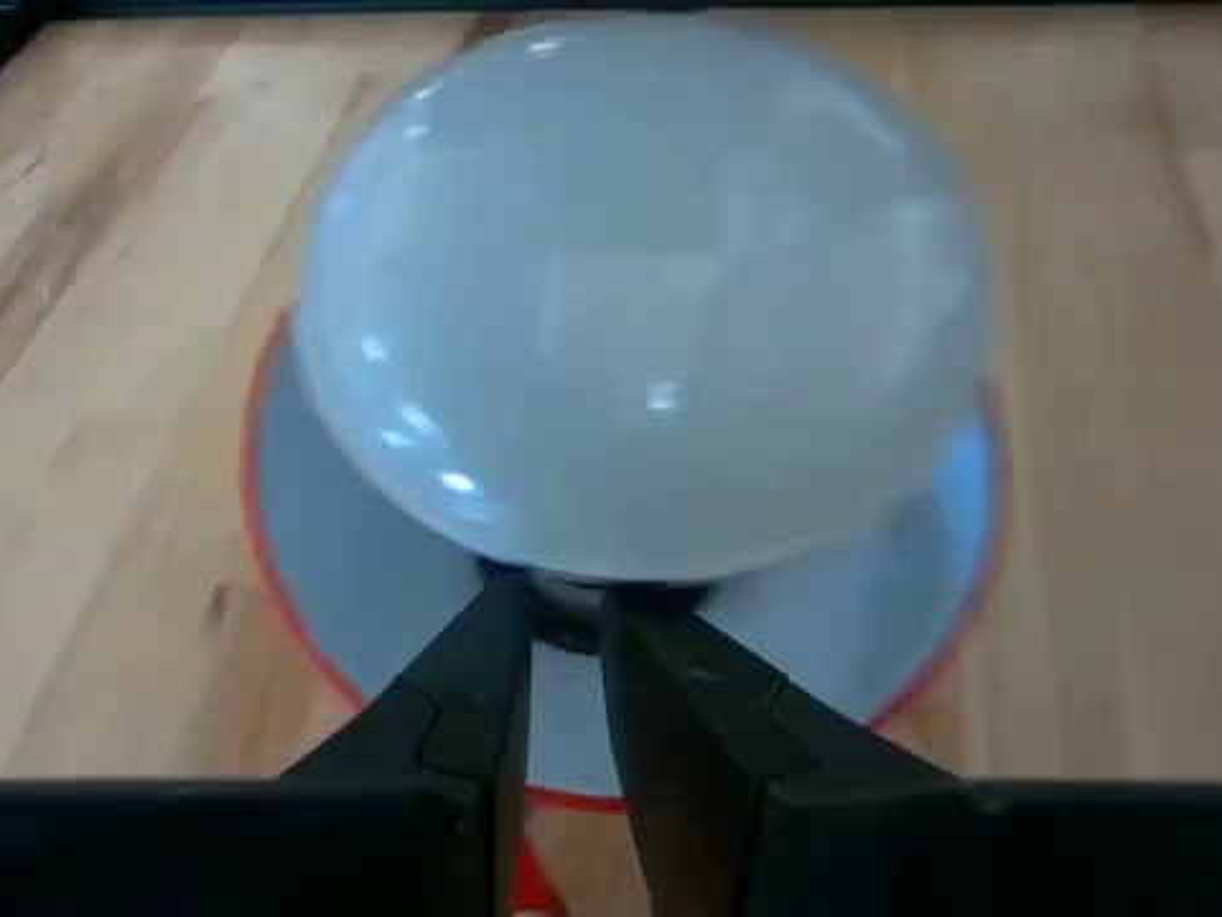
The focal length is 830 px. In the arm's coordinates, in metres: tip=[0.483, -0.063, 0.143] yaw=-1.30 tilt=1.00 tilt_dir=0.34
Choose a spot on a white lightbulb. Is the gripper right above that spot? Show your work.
White lightbulb: pixel (650, 306)
Going straight down, the gripper lands at: (567, 610)
Gap right in the image: about 0.012 m
Gap up in the image: about 0.022 m
Image right, in the arm's axes = (cos(yaw), sin(yaw)) = (cos(-1.30), sin(-1.30)) = (0.267, -0.964)
Image up, in the arm's axes = (-sin(yaw), cos(yaw)) = (0.964, 0.267)
Move = gap right * image right + gap up * image up = 0.012 * (0.267, -0.964) + 0.022 * (0.964, 0.267) = (0.024, -0.006) m
New position = tip + move = (0.483, -0.063) + (0.024, -0.006) = (0.507, -0.069) m
Distance to move = sqrt(0.024^2 + (-0.006)^2) = 0.025 m
Lined up (within 0.02 m)? 0.025 >= 0.02, so no
